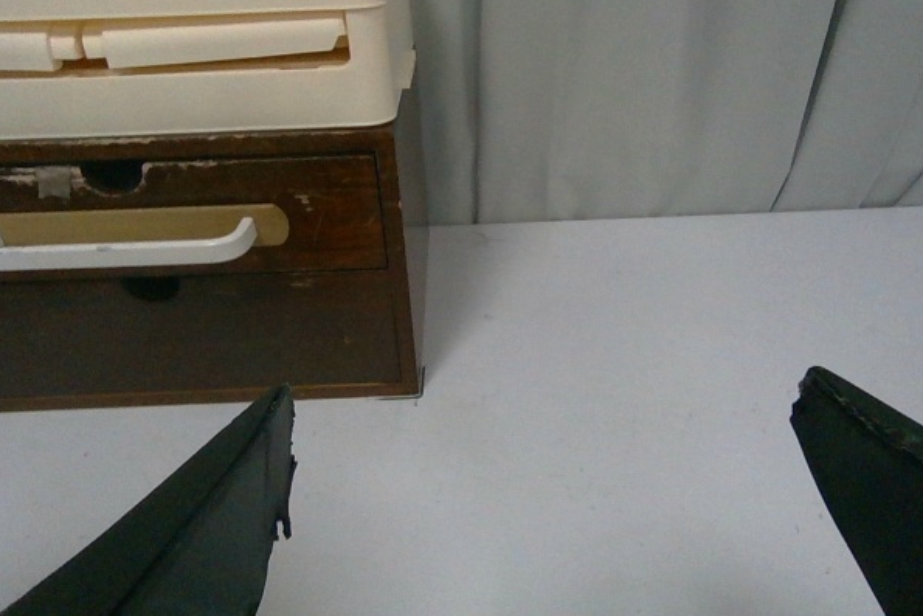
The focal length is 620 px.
Q1. Sideways distance, fingertips to the drawer at (337, 204)? I need it in millimeters. Use a full sentence.
A1. The side offset from the fingertips to the drawer at (337, 204) works out to 90 mm to the left.

Q2. What is the depth gap between the gripper fingertips and the drawer at (337, 204), along the approach direction only? I need it in millimeters. Use a full sentence.
A2. Looking down the gripper's axis, the fingertips are behind the drawer at (337, 204) by 267 mm.

